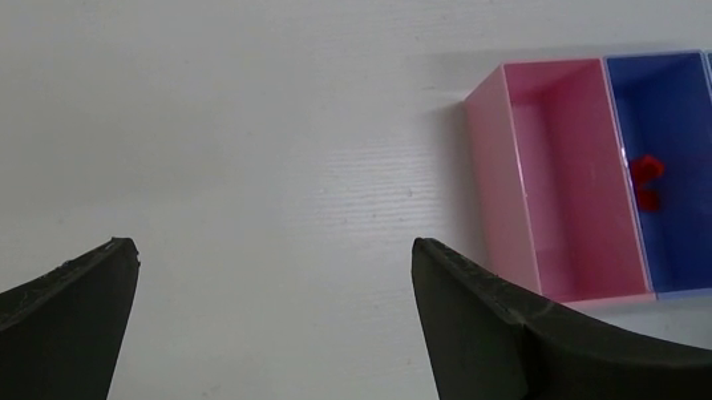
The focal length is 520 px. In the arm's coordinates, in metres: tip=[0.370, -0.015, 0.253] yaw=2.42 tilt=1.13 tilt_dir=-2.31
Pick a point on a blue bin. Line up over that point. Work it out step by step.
Blue bin: pixel (663, 102)
Going straight down, the gripper lands at: (266, 293)
Error right in the image ≈ 0.302 m
Error up in the image ≈ 0.139 m
Image right, in the arm's axes = (cos(yaw), sin(yaw)) = (cos(2.42), sin(2.42)) = (-0.751, 0.661)
Image up, in the arm's axes = (-sin(yaw), cos(yaw)) = (-0.661, -0.751)
Move = error right × image right + error up × image up = 0.302 × (-0.751, 0.661) + 0.139 × (-0.661, -0.751) = (-0.319, 0.095) m
Target = tip + move = (0.370, -0.015) + (-0.319, 0.095) = (0.051, 0.080) m
Distance to move = √((-0.319)² + 0.095²) = 0.333 m
Lined up to begin with (within 0.02 m)? 0.333 ≥ 0.02, so no
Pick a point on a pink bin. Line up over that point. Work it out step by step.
Pink bin: pixel (559, 219)
Going straight down, the gripper lands at: (266, 293)
Error right in the image ≈ 0.228 m
Error up in the image ≈ 0.054 m
Image right, in the arm's axes = (cos(yaw), sin(yaw)) = (cos(2.42), sin(2.42)) = (-0.751, 0.661)
Image up, in the arm's axes = (-sin(yaw), cos(yaw)) = (-0.661, -0.751)
Move = error right × image right + error up × image up = 0.228 × (-0.751, 0.661) + 0.054 × (-0.661, -0.751) = (-0.207, 0.110) m
Target = tip + move = (0.370, -0.015) + (-0.207, 0.110) = (0.163, 0.095) m
Distance to move = √((-0.207)² + 0.110²) = 0.234 m
Lined up to begin with (within 0.02 m)? 0.234 ≥ 0.02, so no
